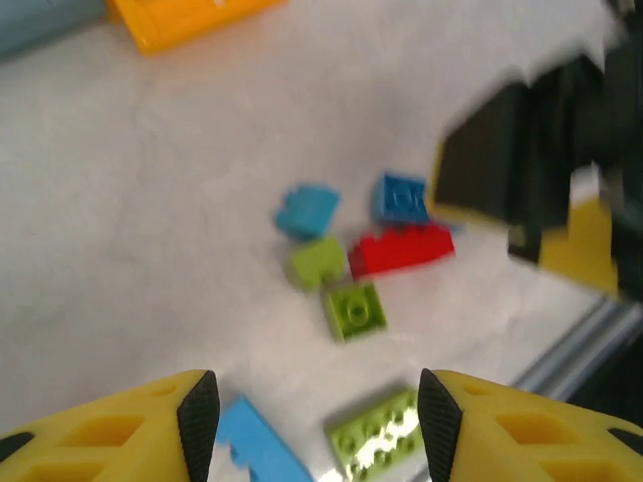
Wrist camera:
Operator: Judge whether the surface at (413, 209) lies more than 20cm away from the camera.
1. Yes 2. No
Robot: 1. Yes
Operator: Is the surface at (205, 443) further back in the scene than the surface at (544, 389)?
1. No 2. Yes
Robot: 1. No
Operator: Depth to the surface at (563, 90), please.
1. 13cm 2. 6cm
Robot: 1. 13cm
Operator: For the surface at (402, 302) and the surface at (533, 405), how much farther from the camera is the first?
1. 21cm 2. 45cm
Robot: 1. 21cm
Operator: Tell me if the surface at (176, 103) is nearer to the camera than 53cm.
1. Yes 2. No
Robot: 1. Yes
